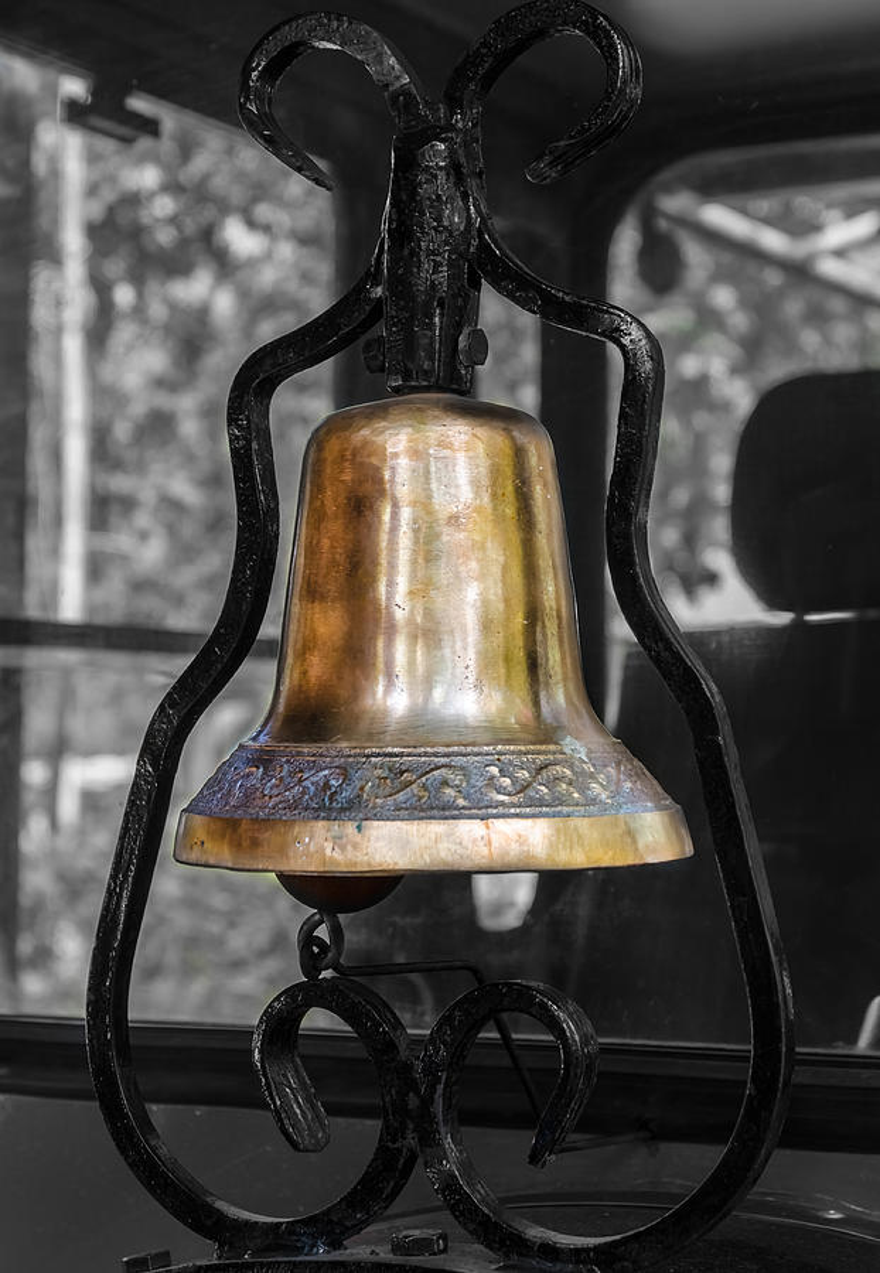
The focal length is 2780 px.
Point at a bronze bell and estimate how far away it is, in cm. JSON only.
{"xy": [429, 676], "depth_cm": 120.3}
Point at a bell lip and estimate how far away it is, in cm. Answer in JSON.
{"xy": [433, 842], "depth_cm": 113.9}
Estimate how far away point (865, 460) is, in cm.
146.7
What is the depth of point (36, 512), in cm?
165.9
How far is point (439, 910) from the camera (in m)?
1.550
